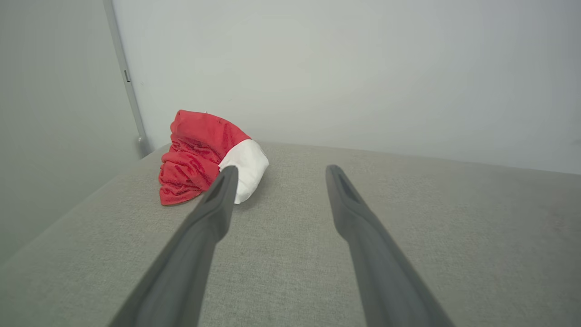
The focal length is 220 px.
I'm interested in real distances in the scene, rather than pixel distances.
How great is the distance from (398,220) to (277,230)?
0.532ft

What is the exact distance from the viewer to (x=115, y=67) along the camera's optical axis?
659 millimetres

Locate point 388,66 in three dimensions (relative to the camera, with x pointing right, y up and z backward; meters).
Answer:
(0.273, 0.247, -0.596)

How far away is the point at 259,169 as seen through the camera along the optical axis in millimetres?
307

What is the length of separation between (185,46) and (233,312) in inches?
27.46

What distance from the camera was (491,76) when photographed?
0.568m

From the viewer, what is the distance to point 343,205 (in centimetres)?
7.9

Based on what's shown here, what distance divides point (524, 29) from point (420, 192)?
22.10 inches

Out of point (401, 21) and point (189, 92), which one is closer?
point (401, 21)

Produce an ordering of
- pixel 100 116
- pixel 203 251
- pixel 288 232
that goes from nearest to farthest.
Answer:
pixel 203 251 < pixel 288 232 < pixel 100 116

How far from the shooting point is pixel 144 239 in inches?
10.20

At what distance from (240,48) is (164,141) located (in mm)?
447

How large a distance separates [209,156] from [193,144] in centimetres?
3.6

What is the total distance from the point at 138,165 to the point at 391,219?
45.3 centimetres

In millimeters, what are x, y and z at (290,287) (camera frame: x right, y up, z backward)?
(2, -128, -214)

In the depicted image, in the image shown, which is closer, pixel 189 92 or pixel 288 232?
pixel 288 232

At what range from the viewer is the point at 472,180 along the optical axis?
0.394 meters

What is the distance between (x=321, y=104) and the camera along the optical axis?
667 millimetres

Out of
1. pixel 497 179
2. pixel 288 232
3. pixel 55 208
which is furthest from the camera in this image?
pixel 55 208

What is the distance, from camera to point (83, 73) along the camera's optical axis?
0.566 meters

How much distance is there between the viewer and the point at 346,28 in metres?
0.572

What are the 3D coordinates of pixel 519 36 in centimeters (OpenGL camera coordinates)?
(58.5, 30.5, -51.8)
